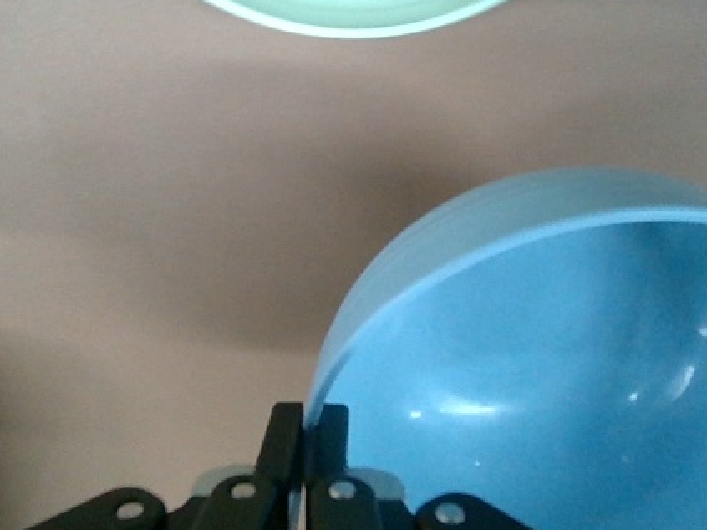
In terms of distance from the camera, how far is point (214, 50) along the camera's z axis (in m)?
0.238

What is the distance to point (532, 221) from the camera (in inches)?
4.96

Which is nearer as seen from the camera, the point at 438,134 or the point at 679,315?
the point at 679,315

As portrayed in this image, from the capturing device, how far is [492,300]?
19.8cm

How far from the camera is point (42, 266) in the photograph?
0.289 meters

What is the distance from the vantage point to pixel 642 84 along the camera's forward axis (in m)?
0.240

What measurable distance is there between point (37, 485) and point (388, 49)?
303 mm

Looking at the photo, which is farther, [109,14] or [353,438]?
[109,14]

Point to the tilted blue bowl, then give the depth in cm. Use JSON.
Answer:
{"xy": [610, 380], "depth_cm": 20.2}

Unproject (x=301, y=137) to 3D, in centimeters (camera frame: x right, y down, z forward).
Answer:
(-2.1, -5.1, 25.5)

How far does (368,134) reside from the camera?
0.253m

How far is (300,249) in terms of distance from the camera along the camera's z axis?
0.280 metres

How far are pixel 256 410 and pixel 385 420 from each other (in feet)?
0.474

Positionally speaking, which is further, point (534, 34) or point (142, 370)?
point (142, 370)

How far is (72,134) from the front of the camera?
0.842 feet

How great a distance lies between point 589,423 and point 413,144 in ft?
0.393

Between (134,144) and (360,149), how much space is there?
91 mm

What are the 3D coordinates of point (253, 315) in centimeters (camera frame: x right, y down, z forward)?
(-4.6, 2.3, 29.9)
